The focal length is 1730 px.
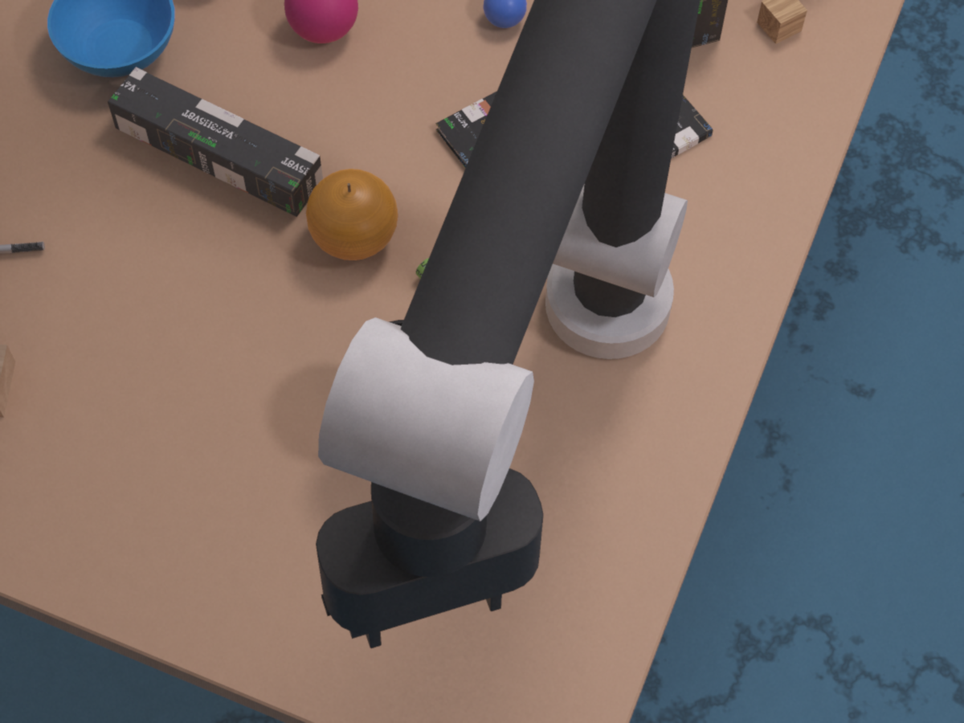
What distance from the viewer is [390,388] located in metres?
0.849

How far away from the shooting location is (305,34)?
1.548 metres

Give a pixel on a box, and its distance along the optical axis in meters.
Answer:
(216, 141), 1.482 meters

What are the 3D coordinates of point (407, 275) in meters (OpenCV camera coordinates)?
(-0.063, -0.072, 1.467)

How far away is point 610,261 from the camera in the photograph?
4.338ft

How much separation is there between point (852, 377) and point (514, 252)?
55.16 inches

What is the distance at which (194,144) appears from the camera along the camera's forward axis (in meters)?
1.482

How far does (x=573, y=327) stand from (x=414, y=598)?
18.29 inches

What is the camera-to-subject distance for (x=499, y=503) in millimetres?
995

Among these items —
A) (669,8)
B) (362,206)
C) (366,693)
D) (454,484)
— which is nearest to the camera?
(454,484)

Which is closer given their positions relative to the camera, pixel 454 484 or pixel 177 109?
pixel 454 484

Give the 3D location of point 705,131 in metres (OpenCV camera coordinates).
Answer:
(0.197, -0.203, 1.528)

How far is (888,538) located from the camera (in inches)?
82.36

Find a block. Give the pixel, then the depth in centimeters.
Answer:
(782, 18), 156.3 centimeters

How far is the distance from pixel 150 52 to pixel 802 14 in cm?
58.5

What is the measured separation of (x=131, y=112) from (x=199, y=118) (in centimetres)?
6.0

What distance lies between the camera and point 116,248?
58.19 inches

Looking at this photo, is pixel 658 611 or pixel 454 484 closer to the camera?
pixel 454 484

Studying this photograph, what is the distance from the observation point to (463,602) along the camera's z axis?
1014 mm
